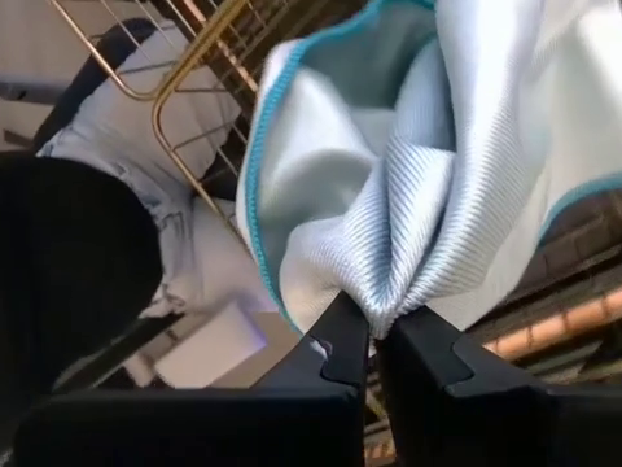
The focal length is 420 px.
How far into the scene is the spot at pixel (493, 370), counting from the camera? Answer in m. 0.061 metres
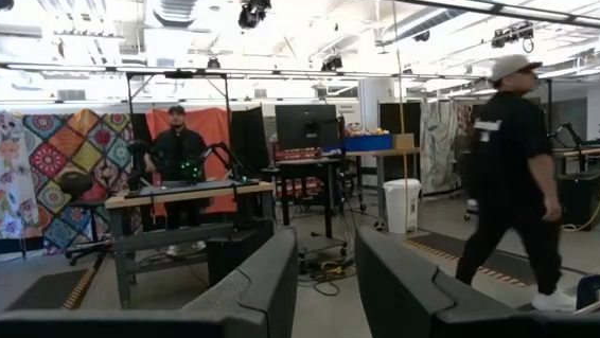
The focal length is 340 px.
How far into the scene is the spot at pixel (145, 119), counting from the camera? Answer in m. 4.532 metres
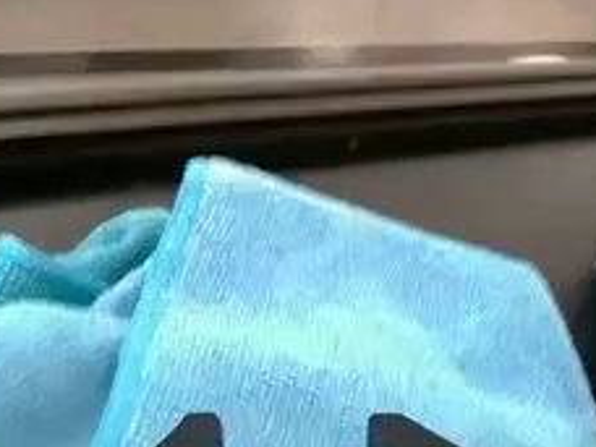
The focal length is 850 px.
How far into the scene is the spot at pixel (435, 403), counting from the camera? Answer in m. 0.193 metres
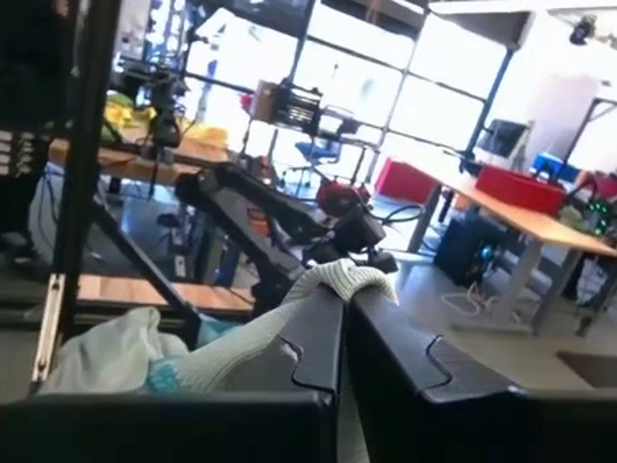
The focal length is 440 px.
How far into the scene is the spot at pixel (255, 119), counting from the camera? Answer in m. 4.553 metres
